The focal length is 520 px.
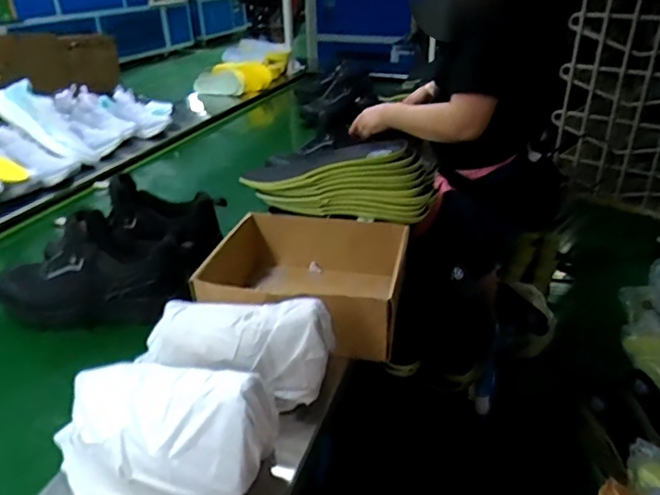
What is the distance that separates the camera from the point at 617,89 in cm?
181.6

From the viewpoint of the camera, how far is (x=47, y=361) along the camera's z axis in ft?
2.439

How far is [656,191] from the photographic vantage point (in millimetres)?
1897

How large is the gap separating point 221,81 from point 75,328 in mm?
1299

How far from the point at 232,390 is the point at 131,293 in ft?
1.237

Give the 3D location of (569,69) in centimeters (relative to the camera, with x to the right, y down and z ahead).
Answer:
(90.9, -67.3, 193.4)

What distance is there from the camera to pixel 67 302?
0.789 m

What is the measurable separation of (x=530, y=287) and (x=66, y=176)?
54.64 inches

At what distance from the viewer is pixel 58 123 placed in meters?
1.221

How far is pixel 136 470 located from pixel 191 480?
0.170 ft

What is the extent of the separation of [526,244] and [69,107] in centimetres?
134.8

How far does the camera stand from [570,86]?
1978 millimetres

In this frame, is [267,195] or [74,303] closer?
[74,303]

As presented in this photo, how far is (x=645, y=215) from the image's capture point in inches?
78.44

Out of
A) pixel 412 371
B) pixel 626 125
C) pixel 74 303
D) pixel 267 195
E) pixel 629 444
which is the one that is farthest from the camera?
pixel 626 125

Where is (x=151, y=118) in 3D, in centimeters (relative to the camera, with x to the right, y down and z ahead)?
(-49.5, -36.0, 147.6)

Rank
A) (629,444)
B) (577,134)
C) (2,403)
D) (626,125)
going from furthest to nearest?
(577,134) → (626,125) → (629,444) → (2,403)

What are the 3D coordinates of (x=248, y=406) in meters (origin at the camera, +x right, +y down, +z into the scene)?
(-0.071, 0.140, 0.462)

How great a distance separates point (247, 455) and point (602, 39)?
196.6 centimetres

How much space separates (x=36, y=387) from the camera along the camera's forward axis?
69.2 centimetres

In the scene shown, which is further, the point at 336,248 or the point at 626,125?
the point at 626,125

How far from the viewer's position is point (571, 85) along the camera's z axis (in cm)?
197.2

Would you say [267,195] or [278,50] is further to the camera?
[278,50]
